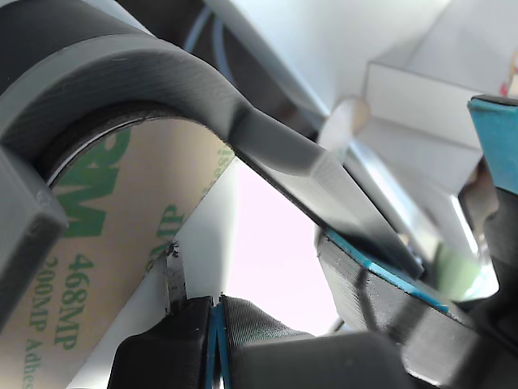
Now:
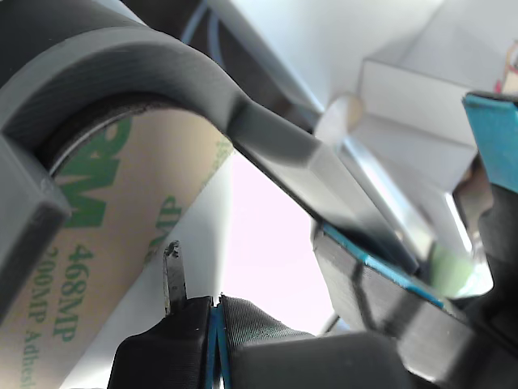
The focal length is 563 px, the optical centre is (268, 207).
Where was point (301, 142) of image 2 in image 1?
[304, 150]
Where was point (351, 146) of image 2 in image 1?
[357, 149]
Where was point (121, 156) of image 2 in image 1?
[121, 165]
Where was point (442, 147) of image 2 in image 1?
[448, 150]
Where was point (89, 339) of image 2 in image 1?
[91, 347]
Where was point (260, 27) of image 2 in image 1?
[264, 31]
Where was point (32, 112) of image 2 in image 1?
[31, 121]
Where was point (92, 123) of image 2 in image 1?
[91, 132]
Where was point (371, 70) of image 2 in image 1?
[376, 73]
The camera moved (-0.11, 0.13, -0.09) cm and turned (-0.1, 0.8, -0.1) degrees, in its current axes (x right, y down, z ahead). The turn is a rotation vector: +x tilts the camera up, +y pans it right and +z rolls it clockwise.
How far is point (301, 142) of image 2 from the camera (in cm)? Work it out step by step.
Match in image 1: (304, 150)
Lens distortion: small
With the camera's turn undone = (304, 150) rotated by (0.1, -0.8, 0.1) degrees = (296, 149)
Shift in y = 149 - 142 = 7 px, too small to triangulate
Depth by eye ~ 10.8 cm
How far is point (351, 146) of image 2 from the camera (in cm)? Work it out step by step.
Match in image 1: (357, 149)
Lens distortion: small
With the camera's turn undone = (357, 149) rotated by (0.1, -0.8, 0.1) degrees = (349, 148)
Shift in x = 349 - 351 = -2 px, too small to triangulate
Depth by eye ~ 33.0 cm
